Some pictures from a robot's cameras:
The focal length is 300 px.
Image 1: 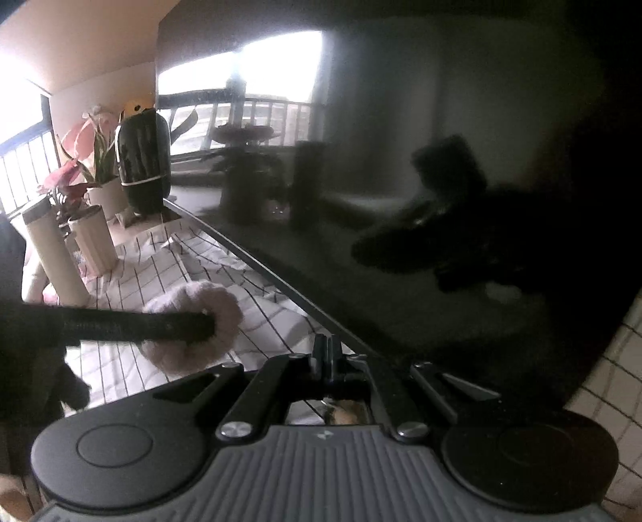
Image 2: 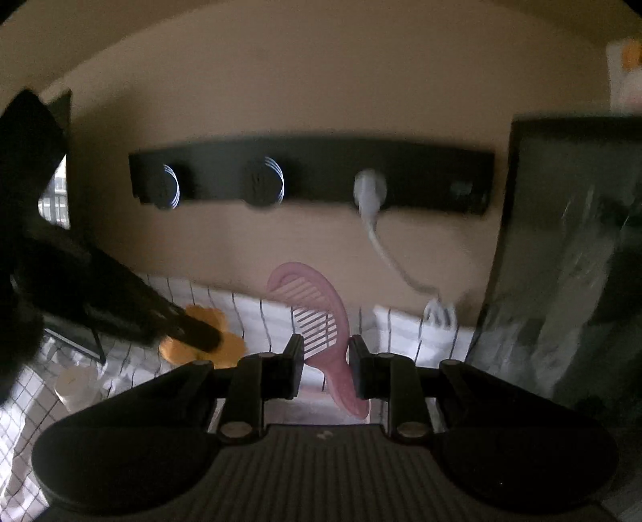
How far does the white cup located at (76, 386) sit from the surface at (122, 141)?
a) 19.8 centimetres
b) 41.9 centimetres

b)

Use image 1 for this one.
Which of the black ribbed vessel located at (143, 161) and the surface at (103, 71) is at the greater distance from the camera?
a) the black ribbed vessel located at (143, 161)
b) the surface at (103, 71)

b)

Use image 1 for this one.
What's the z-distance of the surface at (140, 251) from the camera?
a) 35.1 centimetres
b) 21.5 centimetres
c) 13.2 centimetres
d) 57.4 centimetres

d)

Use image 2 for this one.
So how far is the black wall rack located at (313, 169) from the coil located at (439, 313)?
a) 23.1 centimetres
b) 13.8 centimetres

a)

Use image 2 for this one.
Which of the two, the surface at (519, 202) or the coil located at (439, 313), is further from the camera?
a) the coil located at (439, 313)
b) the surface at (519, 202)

a)

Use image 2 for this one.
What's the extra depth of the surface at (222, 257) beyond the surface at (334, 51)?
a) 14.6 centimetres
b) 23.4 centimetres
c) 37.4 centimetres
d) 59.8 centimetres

a)

